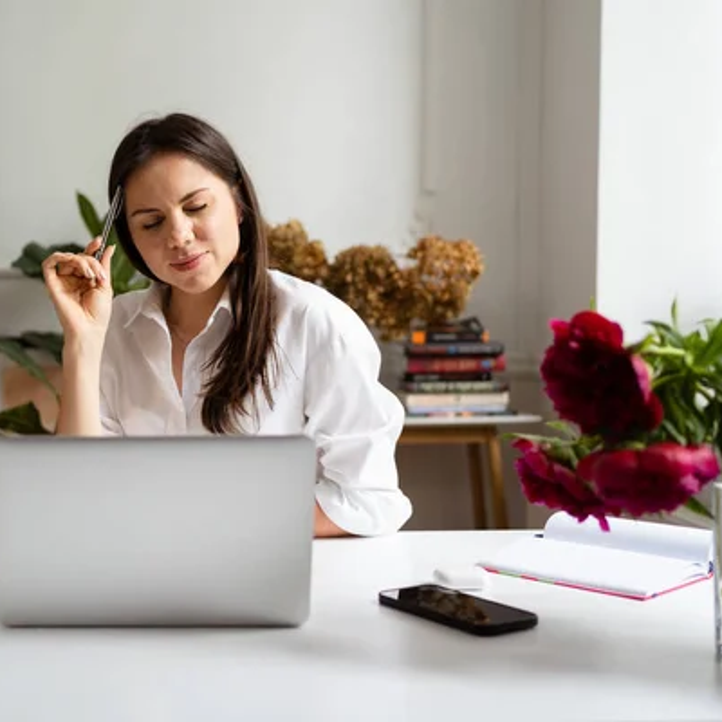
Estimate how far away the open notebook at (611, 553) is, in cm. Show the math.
Opposite edges: (498, 549), (711, 575)
Actual size across the view ≈ 26.8 cm
Apparent size = √((711 − 498)² + (575 − 549)²) = 215 px
Focal length ≈ 1190 px
Distance from the camera = focal length × actual size ÷ apparent size = 1190 × 26.8 ÷ 215 = 148.3 cm
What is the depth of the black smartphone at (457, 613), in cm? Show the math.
Opposite edges: (387, 590), (526, 630)
Actual size across the view ≈ 15.2 cm
Apparent size = √((526 − 387)² + (630 − 590)²) = 145 px
Distance from the camera = focal length × actual size ÷ apparent size = 1190 × 15.2 ÷ 145 = 124.7 cm
